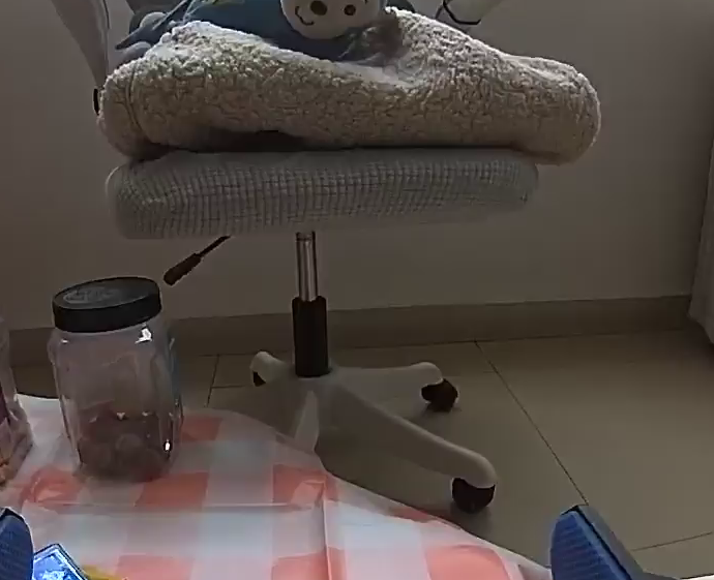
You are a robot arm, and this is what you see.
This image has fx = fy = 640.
Give me the direct distance from the surface at <11, 457> to the surface at <575, 544>. In cm, please. Answer in a sentence.
Answer: The 3D distance between the surface at <11, 457> and the surface at <575, 544> comes to 55.1 centimeters.
Depth to the surface at <186, 291>, please. In cm, please. Answer in a sentence.
Answer: Along the camera's viewing axis, the surface at <186, 291> is 140.3 centimeters out.
Depth reading at the surface at <558, 398>? In cm, please. Answer in a sentence.
Answer: The surface at <558, 398> sits 121.2 centimeters from the camera.
